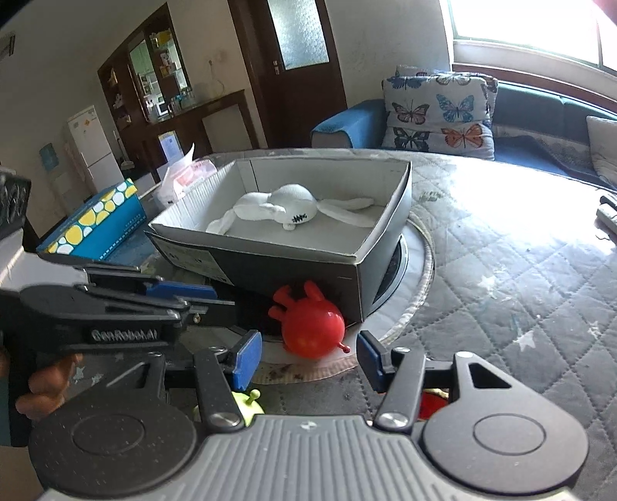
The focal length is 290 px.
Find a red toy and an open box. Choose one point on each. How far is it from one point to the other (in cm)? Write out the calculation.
Red toy: pixel (312, 332), depth ≈ 20.4 cm
Open box: pixel (359, 278), depth ≈ 20.4 cm
Gap in the image plane ≈ 5.1 cm
Depth gap = 20.4 - 20.4 = 0.0 cm
Straight-line distance = √(gap in the image plane² + depth gap²) = √(5.1² + 0.0²) = 5.1 cm
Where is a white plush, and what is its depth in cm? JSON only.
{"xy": [285, 210], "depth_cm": 33.1}
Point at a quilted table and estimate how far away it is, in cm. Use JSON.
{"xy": [521, 270], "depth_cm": 23.4}
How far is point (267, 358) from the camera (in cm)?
23.2
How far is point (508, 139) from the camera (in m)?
1.206
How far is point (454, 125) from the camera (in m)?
1.195
